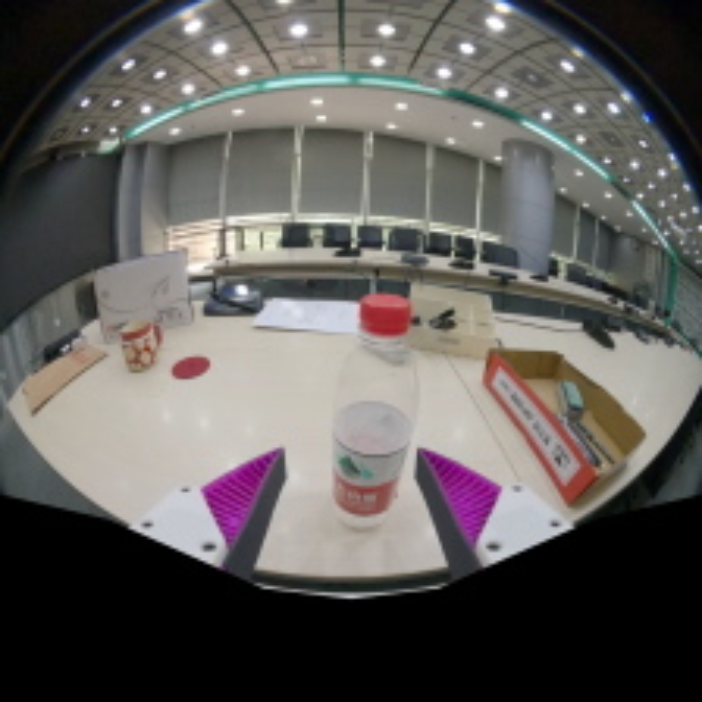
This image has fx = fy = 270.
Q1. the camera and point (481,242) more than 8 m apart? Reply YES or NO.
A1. NO

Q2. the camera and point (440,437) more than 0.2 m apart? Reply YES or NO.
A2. YES

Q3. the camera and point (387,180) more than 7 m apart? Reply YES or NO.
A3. NO

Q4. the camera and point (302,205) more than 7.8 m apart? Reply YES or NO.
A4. NO

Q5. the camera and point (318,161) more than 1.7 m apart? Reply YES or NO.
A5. YES

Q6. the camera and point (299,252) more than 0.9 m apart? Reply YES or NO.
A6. YES

